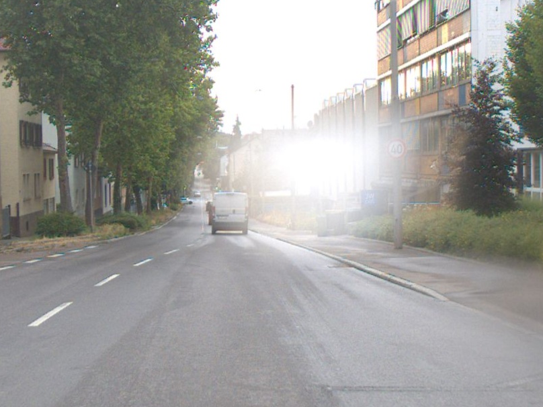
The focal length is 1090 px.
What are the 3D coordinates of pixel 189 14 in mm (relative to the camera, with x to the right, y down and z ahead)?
(-3281, -7154, 42820)

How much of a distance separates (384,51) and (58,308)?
63.2 meters

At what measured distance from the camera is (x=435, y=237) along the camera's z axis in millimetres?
28777

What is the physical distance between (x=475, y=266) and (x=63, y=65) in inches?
776

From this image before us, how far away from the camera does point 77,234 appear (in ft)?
132

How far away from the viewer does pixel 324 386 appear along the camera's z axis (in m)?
8.59

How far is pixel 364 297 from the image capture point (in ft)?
54.5

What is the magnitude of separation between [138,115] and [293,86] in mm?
10567

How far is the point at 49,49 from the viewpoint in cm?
3667

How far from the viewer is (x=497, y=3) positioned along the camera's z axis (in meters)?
52.0

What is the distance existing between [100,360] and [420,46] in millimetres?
56440

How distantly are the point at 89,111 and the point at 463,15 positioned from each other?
61.7 ft

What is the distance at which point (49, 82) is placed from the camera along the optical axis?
37330mm

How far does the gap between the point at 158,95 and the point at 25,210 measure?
34.4ft

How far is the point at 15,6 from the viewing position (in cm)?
3732

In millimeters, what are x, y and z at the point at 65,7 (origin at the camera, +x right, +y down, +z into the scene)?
(-6807, -6162, 35517)

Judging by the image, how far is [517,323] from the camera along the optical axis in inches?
527

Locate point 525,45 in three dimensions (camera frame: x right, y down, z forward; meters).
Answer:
(6.10, -3.63, 26.25)
